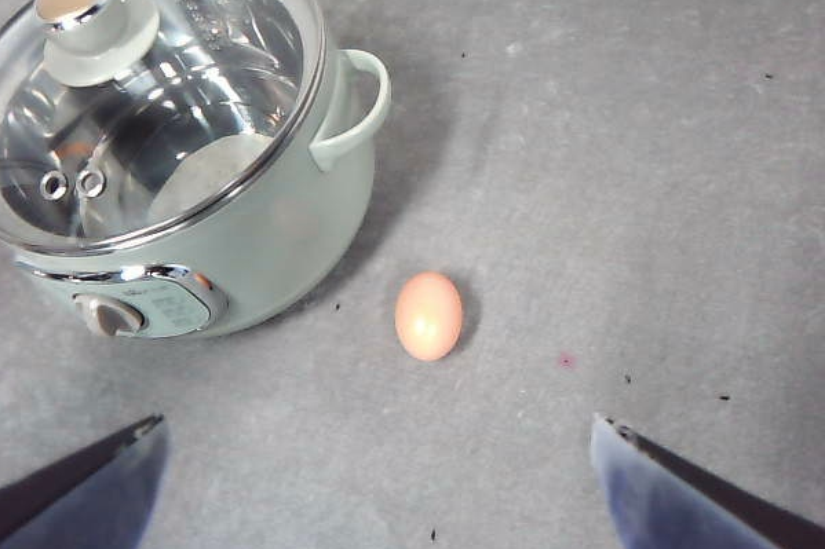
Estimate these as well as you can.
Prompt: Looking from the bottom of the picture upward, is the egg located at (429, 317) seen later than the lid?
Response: no

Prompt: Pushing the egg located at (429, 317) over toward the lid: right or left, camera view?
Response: left

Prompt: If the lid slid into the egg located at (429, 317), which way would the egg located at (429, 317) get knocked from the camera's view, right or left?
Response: right

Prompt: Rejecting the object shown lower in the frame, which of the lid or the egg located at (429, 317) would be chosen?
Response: the lid

